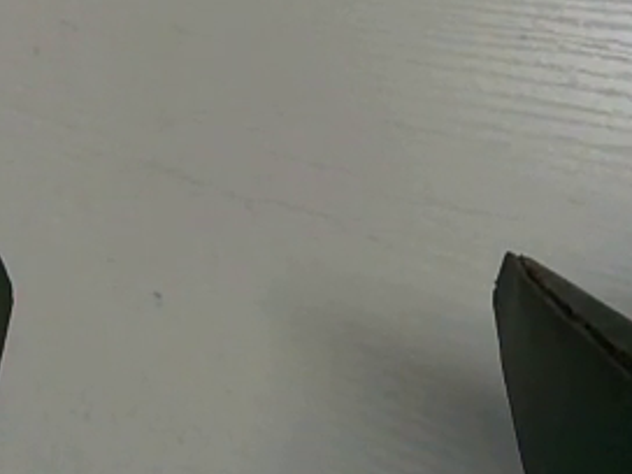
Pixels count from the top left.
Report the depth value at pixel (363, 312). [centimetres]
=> I'd say 26 cm.
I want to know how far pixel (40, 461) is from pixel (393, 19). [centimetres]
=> Looks like 20 cm.
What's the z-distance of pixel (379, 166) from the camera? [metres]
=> Its depth is about 0.26 m.
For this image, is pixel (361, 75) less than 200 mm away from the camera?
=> no
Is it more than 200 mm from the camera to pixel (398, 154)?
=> yes
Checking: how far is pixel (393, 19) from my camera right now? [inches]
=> Maybe 10 in.
